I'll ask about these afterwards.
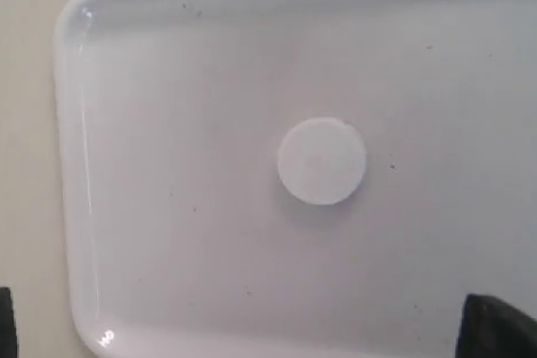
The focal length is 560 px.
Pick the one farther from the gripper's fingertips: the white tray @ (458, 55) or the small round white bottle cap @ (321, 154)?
The white tray.

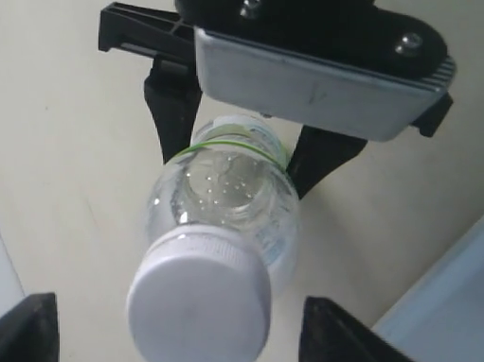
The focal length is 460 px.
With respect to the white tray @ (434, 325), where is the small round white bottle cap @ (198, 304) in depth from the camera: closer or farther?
Closer.

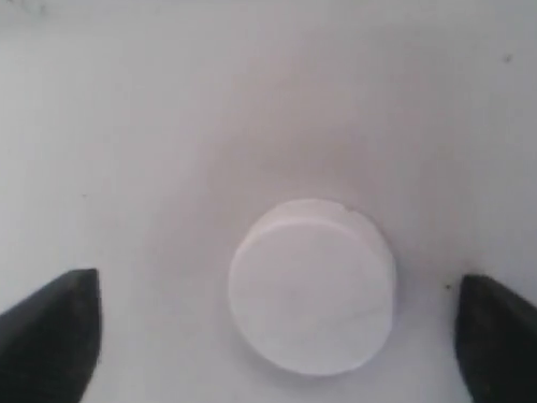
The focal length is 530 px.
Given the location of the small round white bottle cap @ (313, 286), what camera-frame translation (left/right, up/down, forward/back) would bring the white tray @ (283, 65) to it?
Right 0.3 in / down 2.0 in / forward 0.1 in.

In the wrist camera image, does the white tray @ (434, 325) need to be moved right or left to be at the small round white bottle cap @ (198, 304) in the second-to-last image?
Left.

